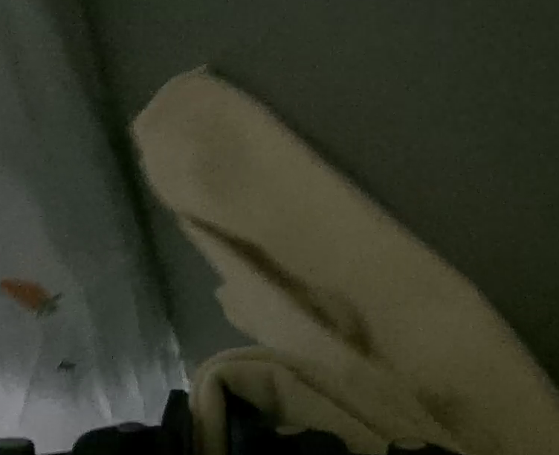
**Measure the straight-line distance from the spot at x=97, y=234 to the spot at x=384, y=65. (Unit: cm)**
38.6

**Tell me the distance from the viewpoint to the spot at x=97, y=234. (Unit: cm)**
50.1

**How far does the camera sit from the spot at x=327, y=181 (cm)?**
22.5

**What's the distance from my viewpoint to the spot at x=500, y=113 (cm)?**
14.9

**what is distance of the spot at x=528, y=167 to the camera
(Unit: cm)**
14.7

